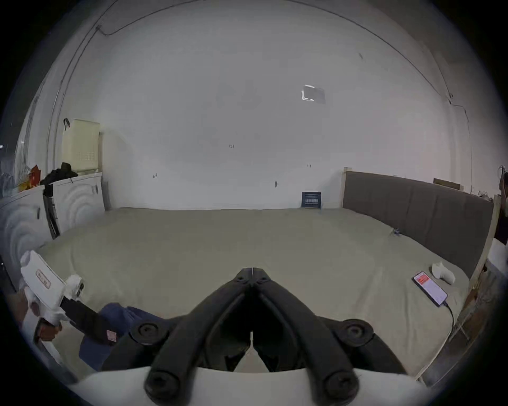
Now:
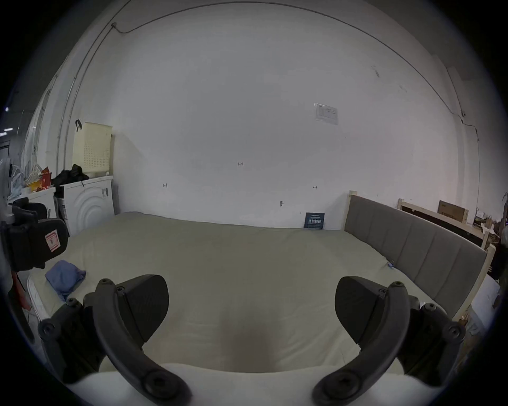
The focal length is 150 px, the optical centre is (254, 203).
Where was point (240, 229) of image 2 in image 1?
[236, 212]
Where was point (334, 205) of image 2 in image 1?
[330, 183]
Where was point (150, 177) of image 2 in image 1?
[140, 169]
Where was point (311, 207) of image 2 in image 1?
[306, 186]
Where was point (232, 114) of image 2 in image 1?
[220, 99]
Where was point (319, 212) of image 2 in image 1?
[315, 191]
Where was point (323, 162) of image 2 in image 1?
[315, 141]
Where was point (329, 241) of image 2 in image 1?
[330, 217]
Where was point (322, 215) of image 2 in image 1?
[319, 194]
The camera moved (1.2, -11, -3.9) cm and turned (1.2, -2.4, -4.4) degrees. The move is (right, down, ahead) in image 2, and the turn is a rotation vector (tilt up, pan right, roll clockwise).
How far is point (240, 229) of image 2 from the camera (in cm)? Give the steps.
In image 1: (236, 212)
Lens distortion: small
Corrected for the turn = (236, 212) rotated by (-1.2, 2.4, 4.4) degrees = (242, 214)
Parallax in y = 214 − 229 = -15 px
Pixels from centre = 214 − 203 = 11 px
Depth = (focal length × move down − pixels from centre × move ahead) ÷ parallax = (150 × (-11) − 11 × (-3.9)) ÷ (-15) = (-1650 − (-42.9)) ÷ (-15) = -1607.1 ÷ (-15) = 107.1 cm
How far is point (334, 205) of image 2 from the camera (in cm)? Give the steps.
In image 1: (330, 183)
Lens distortion: too large to triangulate
Depth by eye ≈ 118.6 cm
